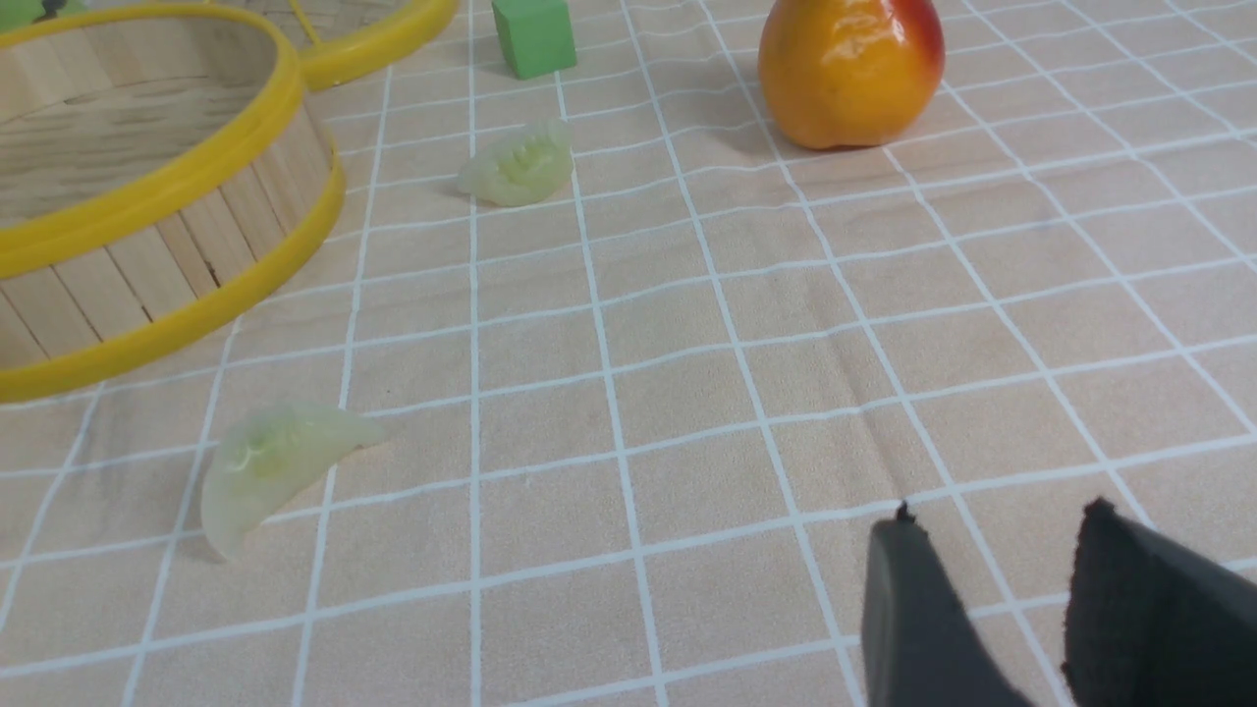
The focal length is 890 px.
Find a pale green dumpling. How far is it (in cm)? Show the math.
Pixel: (517, 170)
Edges: (469, 194), (570, 146)
Size in the image = √((570 − 469)² + (194 − 146)²) = 112 px
Real size ≈ 5.2 cm
Depth = focal length × real size / size in the image = 890 × 5.2 / 112 = 41.3 cm
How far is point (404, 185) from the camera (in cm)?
43.3
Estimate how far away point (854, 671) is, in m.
0.231
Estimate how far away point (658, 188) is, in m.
0.408
